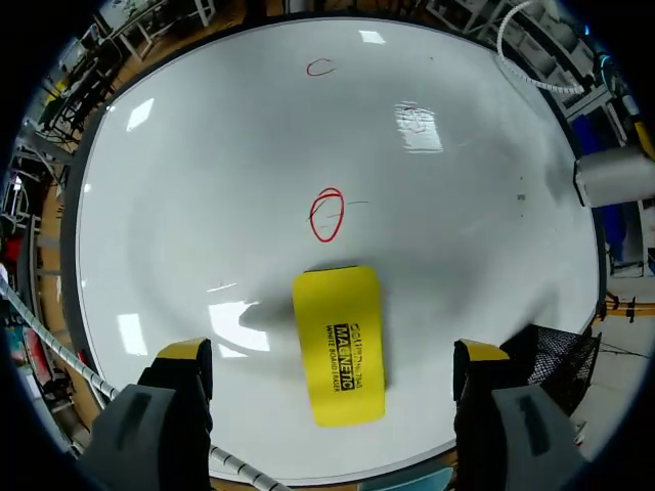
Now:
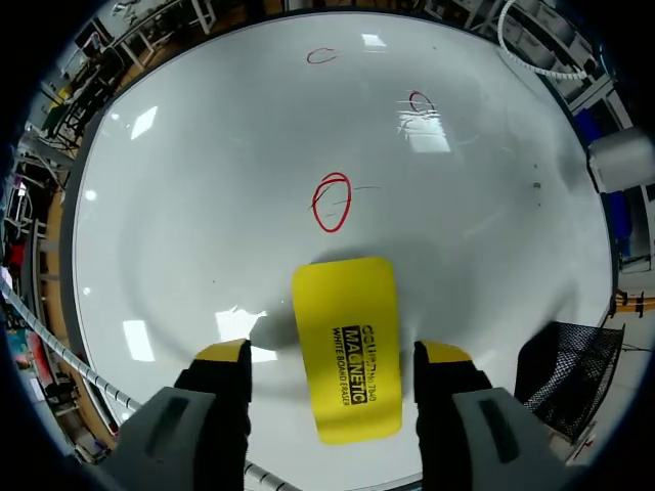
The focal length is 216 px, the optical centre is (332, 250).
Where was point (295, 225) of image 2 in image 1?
[293, 235]
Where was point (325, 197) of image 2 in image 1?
[321, 211]
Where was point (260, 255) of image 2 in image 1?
[262, 261]
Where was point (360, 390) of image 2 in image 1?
[349, 378]
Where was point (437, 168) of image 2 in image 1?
[427, 181]
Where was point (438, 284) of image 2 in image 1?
[422, 290]
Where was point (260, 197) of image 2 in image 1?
[261, 208]
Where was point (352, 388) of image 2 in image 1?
[342, 376]
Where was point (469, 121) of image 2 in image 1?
[462, 132]
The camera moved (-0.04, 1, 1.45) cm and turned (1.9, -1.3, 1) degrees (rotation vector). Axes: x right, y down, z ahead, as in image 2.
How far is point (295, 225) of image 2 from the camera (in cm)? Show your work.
In image 1: (293, 235)
Lens distortion: small
Corrected for the turn = (293, 235) rotated by (-1.9, 1.3, -1) degrees = (298, 243)
Disparity in y = 243 - 225 = 18 px
Pixels from centre = 243 - 250 = -7 px
Depth = (focal length * move down - pixels from centre * move ahead) / disparity = (216 * 1 - (-7) * 1.45) / 18 = (216 - (-10.15)) / 18 = 226.15 / 18 = 12.6 cm
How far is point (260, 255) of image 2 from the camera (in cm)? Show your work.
In image 1: (262, 261)
Lens distortion: small
Corrected for the turn = (262, 261) rotated by (-1.9, 1.3, -1) degrees = (267, 269)
Disparity in y = 269 - 255 = 14 px
Pixels from centre = 269 - 250 = 19 px
Depth = (focal length * move down - pixels from centre * move ahead) / disparity = (216 * 1 - 19 * 1.45) / 14 = (216 - 27.55) / 14 = 188.45 / 14 = 13.5 cm
